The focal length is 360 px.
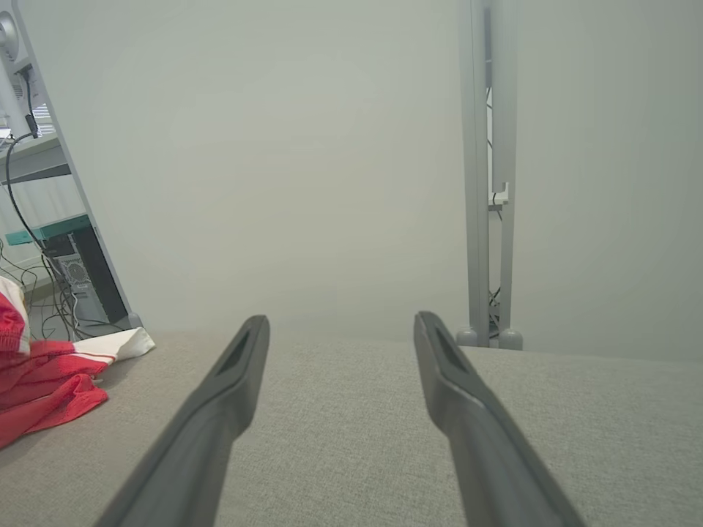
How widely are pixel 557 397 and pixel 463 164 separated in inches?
15.53

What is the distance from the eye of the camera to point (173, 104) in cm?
73.7

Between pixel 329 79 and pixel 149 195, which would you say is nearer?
pixel 329 79

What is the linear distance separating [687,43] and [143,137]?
36.63 inches

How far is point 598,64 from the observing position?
0.49m

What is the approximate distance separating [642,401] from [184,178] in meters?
0.83

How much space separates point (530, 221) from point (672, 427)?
14.85 inches

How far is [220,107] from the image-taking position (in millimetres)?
704

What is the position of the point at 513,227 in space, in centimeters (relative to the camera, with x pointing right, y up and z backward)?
(25.7, 5.7, -58.8)

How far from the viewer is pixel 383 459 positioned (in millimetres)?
245

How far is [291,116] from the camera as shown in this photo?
2.162 feet

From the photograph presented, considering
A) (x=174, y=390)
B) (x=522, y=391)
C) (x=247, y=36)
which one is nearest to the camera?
(x=522, y=391)

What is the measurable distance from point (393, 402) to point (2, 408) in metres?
0.37

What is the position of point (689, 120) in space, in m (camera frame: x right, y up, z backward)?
(0.426, 0.181, -0.468)

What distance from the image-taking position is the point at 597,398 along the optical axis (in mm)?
287

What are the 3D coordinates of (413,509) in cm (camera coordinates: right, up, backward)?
(3.7, -14.8, -20.5)

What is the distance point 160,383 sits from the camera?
38.9 cm

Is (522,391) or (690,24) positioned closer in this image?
(522,391)

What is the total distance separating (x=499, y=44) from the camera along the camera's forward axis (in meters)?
0.53

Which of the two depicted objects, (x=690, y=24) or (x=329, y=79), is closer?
(x=690, y=24)

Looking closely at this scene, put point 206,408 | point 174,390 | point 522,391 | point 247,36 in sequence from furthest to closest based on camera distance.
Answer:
point 247,36, point 174,390, point 522,391, point 206,408

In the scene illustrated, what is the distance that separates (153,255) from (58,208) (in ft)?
4.85

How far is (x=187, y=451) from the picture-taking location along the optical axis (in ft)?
0.20
